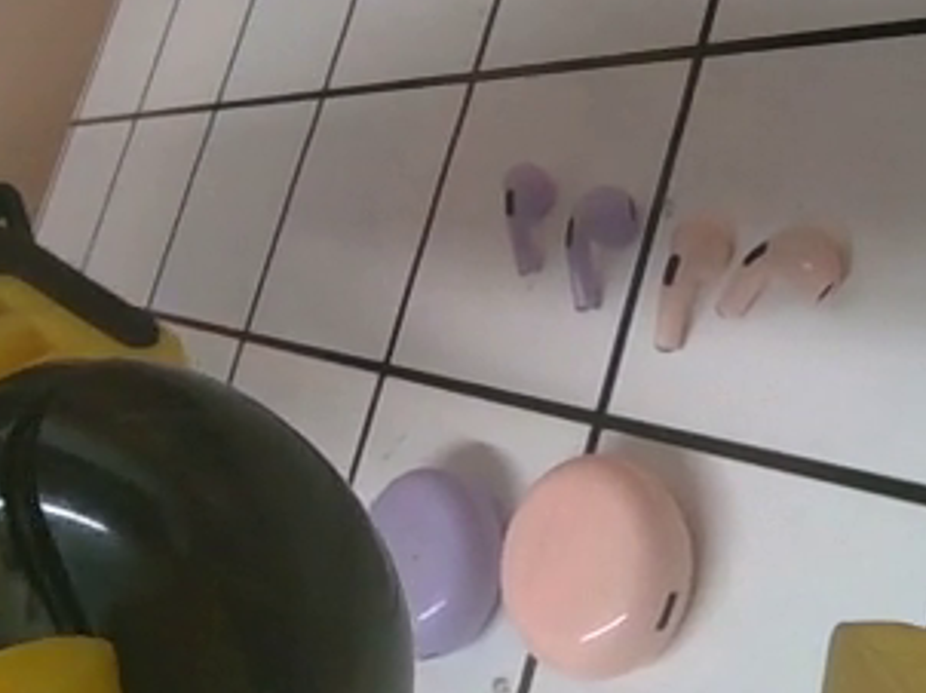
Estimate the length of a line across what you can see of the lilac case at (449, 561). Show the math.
Physical size: about 4.5 cm
Opposite edges: (419, 471), (476, 640)
Size in the image = sqrt((476 - 419)^2 + (640 - 471)^2) = 178 px
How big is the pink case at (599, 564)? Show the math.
Physical size: about 4.8 cm
Opposite edges: (599, 455), (599, 679)
Size in the image = 679 - 455 = 224 px
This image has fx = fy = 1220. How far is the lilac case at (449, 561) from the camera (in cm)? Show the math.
Depth = focal length * physical size / size in the image = 1220 * 4.5 / 178 = 30.8 cm
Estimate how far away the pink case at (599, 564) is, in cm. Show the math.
Depth = focal length * physical size / size in the image = 1220 * 4.8 / 224 = 26.1 cm
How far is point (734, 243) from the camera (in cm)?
28.8
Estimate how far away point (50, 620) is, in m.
0.09
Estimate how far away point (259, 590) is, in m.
0.09
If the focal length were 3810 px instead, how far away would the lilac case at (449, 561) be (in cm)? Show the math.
Depth = focal length * physical size / size in the image = 3810 * 4.5 / 178 = 96.3 cm
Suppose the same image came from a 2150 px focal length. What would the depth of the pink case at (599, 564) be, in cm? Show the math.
Depth = focal length * physical size / size in the image = 2150 * 4.8 / 224 = 46.1 cm
